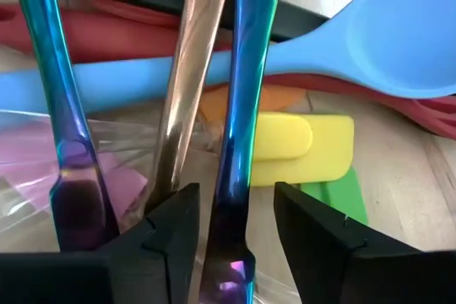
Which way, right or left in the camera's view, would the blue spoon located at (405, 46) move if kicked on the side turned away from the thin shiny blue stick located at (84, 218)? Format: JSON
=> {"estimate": "left"}
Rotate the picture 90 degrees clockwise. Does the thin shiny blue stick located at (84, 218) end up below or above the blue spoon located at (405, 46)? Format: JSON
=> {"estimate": "above"}
